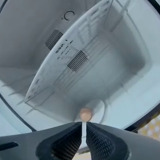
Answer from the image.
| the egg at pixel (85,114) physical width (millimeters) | 41 |
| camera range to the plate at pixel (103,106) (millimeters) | 221 |
